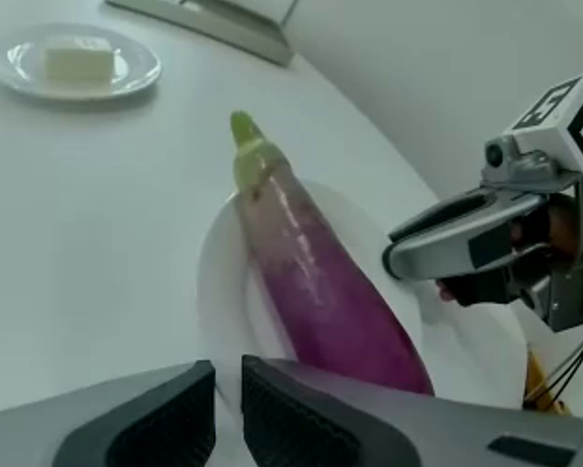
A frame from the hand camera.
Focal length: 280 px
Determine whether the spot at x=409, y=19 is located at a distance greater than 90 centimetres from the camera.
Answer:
no
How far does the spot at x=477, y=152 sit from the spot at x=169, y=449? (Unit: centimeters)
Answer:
62.6
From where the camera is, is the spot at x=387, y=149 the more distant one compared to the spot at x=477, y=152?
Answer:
no
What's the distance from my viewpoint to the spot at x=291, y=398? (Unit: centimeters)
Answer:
7.9
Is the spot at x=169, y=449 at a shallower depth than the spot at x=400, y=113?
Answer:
yes
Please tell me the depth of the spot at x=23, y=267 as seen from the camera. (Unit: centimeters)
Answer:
9.0
